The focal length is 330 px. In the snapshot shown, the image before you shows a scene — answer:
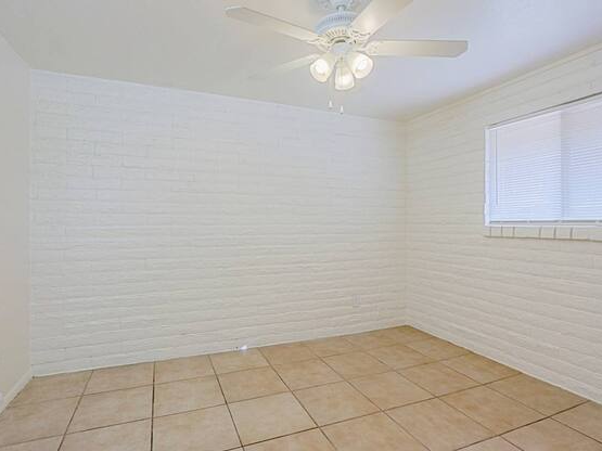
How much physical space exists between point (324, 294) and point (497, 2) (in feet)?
8.69

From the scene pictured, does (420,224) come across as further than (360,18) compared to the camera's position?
Yes

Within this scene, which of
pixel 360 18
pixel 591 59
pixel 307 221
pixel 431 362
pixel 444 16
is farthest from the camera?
pixel 307 221

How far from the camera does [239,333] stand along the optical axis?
311cm

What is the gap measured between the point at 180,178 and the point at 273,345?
1787mm

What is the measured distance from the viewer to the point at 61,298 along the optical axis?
101 inches

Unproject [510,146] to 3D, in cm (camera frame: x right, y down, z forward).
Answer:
(177, -66, 284)

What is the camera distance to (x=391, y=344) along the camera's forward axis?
3279mm

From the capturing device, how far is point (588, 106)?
2323mm

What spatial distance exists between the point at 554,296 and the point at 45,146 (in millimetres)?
3947

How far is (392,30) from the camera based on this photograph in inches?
80.2

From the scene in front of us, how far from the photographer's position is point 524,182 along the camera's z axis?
2739 mm

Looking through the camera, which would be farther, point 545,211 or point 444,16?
point 545,211

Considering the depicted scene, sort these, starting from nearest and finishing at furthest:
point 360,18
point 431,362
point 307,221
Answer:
1. point 360,18
2. point 431,362
3. point 307,221

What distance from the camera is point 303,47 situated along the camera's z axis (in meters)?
2.21

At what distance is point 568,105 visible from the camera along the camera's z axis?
239 centimetres

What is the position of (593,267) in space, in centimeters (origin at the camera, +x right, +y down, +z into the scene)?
(194, 28, 224)

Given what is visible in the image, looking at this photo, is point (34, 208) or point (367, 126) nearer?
point (34, 208)

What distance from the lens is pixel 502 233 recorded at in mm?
2796

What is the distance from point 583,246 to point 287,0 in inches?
96.5

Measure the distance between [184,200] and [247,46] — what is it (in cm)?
138

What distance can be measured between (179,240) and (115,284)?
608 millimetres

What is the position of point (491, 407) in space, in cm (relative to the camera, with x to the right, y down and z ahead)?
(123, 118, 217)
